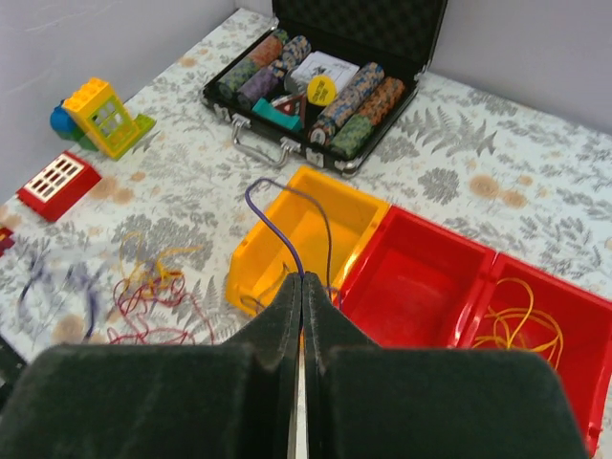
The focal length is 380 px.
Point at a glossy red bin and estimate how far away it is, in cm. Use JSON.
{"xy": [415, 282], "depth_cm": 45.5}
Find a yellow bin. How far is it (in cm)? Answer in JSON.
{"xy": [262, 260], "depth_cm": 45.7}
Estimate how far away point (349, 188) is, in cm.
43.8
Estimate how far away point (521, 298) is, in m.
0.405
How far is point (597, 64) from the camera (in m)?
0.489
